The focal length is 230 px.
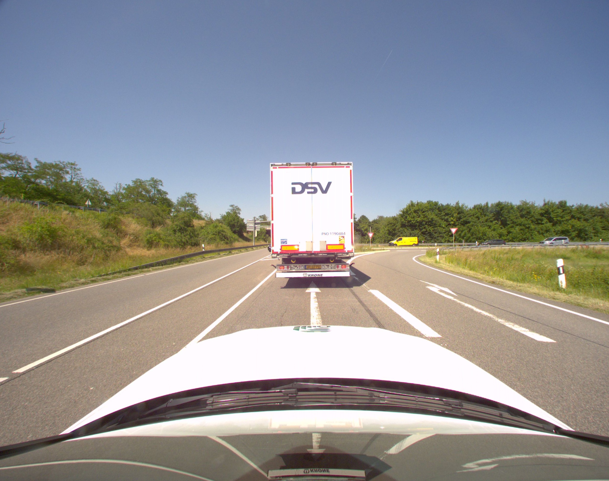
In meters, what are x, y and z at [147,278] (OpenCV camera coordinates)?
(-6.96, 1.70, 9.85)

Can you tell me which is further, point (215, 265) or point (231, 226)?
point (231, 226)

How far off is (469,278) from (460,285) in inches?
95.8

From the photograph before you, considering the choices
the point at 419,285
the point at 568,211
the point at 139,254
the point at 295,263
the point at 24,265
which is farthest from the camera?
the point at 568,211

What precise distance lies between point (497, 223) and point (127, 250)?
225 ft

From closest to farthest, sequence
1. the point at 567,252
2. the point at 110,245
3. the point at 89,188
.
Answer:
the point at 110,245, the point at 567,252, the point at 89,188

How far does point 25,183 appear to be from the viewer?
2566 cm

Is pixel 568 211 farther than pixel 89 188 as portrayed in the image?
Yes

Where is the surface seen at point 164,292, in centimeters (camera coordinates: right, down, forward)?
(-443, 163, 698)

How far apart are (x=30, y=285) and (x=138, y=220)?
62.8 feet

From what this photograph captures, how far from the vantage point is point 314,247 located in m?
7.48

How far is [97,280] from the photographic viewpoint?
9.03 m

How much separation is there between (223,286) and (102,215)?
78.4 ft

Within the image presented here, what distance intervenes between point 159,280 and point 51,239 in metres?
9.33

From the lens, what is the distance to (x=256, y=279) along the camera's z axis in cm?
904

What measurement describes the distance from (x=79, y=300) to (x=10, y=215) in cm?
1494

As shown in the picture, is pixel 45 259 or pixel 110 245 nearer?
pixel 45 259

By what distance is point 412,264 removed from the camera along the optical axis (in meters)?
14.8

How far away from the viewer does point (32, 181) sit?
1032 inches

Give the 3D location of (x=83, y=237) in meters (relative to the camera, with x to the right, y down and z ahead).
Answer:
(-14.80, -0.12, 14.94)

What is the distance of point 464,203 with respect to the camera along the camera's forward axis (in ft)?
181

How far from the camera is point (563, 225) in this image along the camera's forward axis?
49.0m

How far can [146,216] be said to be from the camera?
94.2 ft
